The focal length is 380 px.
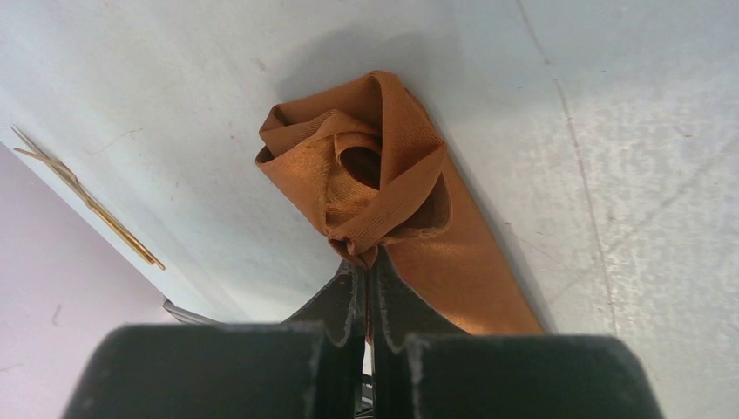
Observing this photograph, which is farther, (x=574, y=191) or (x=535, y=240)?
(x=535, y=240)

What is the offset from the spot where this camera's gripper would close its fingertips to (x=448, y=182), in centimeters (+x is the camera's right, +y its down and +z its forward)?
(3.2, -2.8, 0.1)

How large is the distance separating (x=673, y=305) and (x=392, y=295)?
129 millimetres

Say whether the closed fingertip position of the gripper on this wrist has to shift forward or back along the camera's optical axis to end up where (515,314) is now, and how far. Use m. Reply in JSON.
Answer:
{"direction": "forward", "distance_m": 0.034}

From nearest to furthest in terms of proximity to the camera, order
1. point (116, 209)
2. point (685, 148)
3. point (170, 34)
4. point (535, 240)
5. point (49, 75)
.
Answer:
1. point (685, 148)
2. point (535, 240)
3. point (170, 34)
4. point (49, 75)
5. point (116, 209)

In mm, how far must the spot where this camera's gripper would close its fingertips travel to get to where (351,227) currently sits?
31

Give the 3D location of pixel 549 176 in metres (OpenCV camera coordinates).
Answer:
(0.065, -0.012, 0.138)

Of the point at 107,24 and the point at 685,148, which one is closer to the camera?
the point at 685,148

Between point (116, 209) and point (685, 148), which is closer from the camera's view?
point (685, 148)

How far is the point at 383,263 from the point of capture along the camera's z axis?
4.84 inches

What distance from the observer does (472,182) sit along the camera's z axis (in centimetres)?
15.7

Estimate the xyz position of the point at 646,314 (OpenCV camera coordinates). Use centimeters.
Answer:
(11.7, 4.5, 15.9)

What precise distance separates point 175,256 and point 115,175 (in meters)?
0.12

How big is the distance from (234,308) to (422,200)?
1.376 ft

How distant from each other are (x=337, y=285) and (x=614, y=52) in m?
0.10

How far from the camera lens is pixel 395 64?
138 mm

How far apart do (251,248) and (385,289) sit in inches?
9.69

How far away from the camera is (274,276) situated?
13.26 inches

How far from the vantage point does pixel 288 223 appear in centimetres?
25.9

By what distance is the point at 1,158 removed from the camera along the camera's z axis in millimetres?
555

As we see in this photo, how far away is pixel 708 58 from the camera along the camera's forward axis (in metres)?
0.09

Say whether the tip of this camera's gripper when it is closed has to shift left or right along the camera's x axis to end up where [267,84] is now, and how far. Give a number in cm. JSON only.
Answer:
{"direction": "left", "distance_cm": 4.8}

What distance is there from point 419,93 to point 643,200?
8.6 cm

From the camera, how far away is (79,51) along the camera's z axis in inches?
9.41

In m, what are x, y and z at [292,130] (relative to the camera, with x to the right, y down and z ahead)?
(-0.034, -0.033, 0.158)

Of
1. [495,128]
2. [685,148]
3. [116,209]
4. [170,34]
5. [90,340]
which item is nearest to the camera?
[685,148]

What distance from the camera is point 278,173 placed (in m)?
0.16
